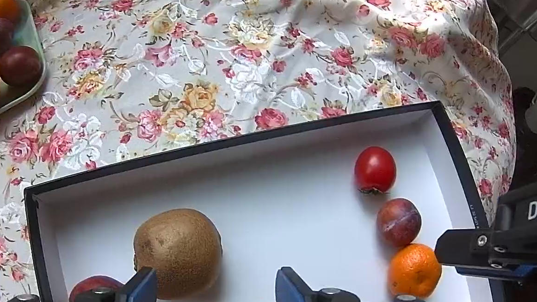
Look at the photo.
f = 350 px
Q1. Calculate the distance from the kiwi at (177, 252) to the mandarin at (415, 270).
A1. about 16.3 centimeters

Q2. To pick up the kiwi, how wide is it across?
A2. about 5.1 centimeters

Q3. I'd like to know which is nearer the camera: the green tray or the kiwi.
A3. the kiwi

Q4. How far is the mandarin from me, looking through this camera?
A4. about 21.0 centimeters

